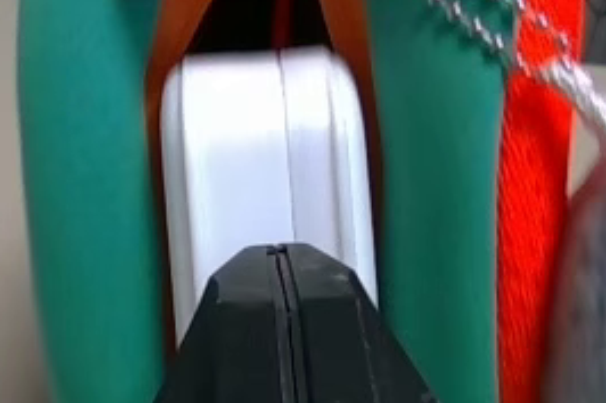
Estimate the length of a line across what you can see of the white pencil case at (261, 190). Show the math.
True size ≈ 3.1 cm
Edge pixels: (164, 198), (366, 183)
Apparent size = √((366 - 164)² + (198 - 183)²) = 203 px
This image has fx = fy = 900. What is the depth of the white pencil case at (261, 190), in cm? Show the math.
Distance from the camera = focal length × true size / apparent size = 900 × 3.1 / 203 = 13.7 cm
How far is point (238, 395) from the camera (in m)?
0.088
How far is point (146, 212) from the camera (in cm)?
14.3
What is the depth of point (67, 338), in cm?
14.3
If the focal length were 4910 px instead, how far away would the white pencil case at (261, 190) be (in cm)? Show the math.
Distance from the camera = focal length × true size / apparent size = 4910 × 3.1 / 203 = 75.0 cm
